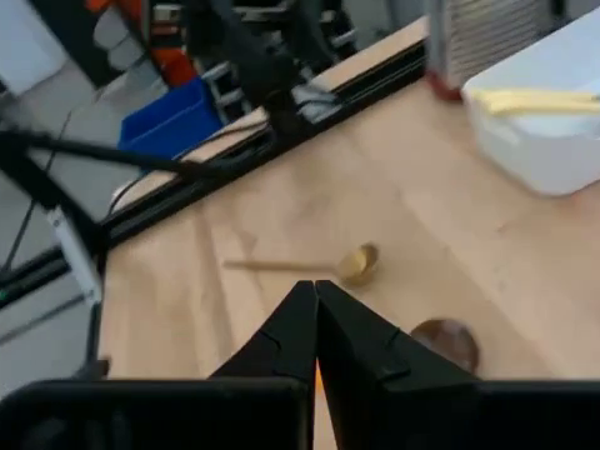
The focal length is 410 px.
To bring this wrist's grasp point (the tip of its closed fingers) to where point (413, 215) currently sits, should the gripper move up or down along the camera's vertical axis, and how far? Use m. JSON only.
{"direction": "up", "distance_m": 0.029}

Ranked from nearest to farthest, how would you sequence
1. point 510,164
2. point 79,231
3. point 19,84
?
point 510,164, point 79,231, point 19,84

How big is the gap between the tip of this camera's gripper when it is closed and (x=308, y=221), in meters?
0.397

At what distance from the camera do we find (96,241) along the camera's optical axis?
62.1cm

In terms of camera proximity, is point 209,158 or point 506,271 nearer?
point 506,271

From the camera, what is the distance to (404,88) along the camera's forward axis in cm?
62.6

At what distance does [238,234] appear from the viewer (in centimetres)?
54.0

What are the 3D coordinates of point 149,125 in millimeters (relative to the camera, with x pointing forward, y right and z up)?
(2040, -781, 514)

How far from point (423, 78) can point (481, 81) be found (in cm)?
20.2

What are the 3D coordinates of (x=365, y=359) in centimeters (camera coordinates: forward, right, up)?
(6.4, 1.0, -2.1)

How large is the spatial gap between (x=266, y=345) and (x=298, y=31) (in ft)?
1.133

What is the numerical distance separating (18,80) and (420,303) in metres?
4.888

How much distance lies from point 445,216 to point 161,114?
193.5cm

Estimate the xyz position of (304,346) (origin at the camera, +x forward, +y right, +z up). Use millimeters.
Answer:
(68, 1, -20)

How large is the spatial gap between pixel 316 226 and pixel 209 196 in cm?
21.5

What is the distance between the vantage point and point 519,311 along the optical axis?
0.342m

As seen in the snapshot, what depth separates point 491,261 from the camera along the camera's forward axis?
1.250ft

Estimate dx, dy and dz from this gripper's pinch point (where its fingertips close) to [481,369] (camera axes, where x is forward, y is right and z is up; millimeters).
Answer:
(213, 138, -93)

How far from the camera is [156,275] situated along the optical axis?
0.545m

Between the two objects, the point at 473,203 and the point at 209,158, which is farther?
the point at 209,158

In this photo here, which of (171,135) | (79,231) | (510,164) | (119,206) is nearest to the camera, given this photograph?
(510,164)

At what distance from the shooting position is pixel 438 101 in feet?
1.875

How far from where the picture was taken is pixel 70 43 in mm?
3221

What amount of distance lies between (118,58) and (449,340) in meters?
2.358

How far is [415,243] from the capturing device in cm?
42.5

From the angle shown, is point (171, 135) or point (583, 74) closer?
point (583, 74)

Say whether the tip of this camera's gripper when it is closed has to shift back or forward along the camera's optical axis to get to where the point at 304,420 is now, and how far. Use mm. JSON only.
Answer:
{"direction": "back", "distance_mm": 72}
